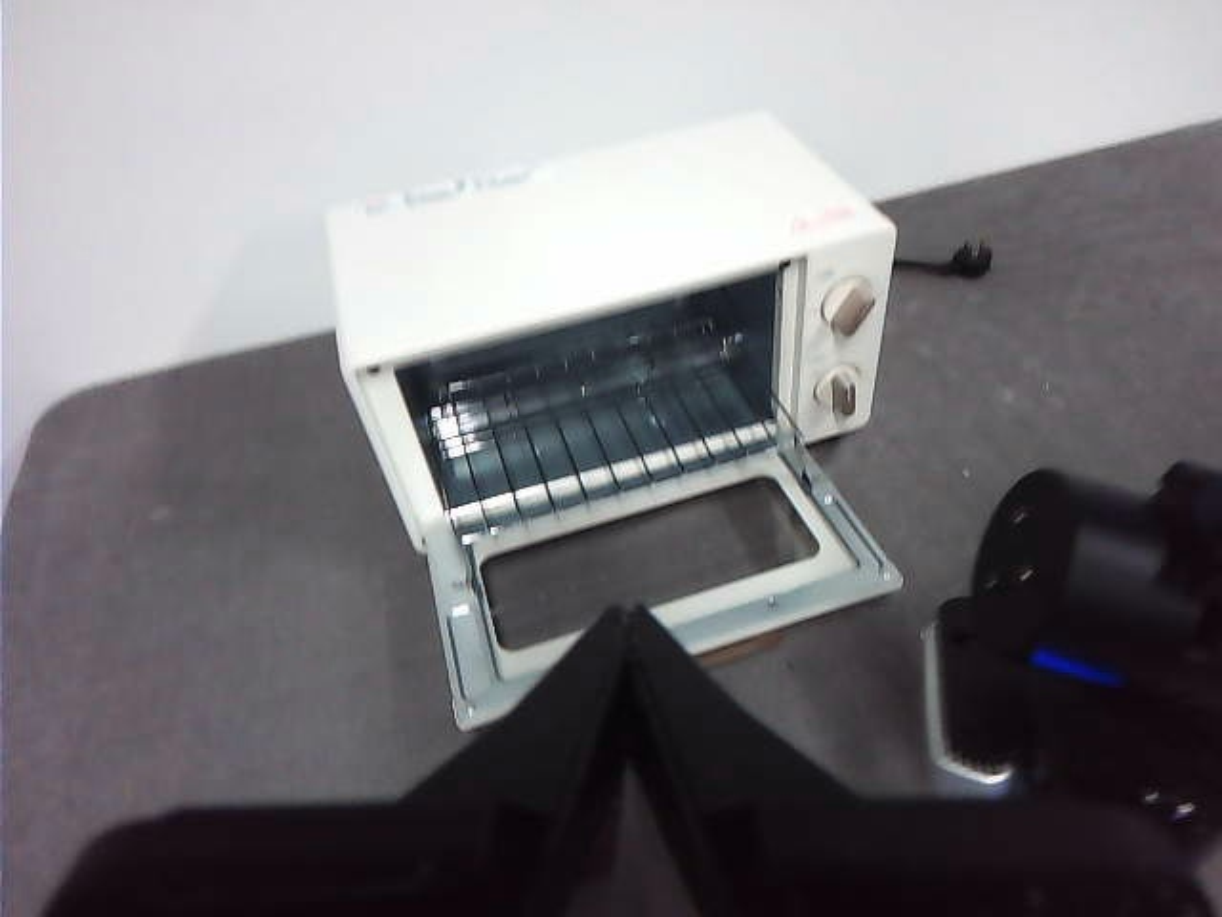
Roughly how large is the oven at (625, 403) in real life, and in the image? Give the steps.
Physical size ≈ 35.7 cm
Edges: (384, 477), (885, 324)
Size in pixels = √((885 - 384)² + (477 - 324)²) = 524 px
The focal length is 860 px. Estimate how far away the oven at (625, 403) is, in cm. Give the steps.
Distance from the camera = focal length · physical size / size in pixels = 860 · 35.7 / 524 = 58.6 cm
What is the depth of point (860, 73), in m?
0.876
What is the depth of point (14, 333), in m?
0.814
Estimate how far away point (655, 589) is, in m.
0.622
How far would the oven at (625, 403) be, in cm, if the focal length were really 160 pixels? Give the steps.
Distance from the camera = focal length · physical size / size in pixels = 160 · 35.7 / 524 = 10.9 cm
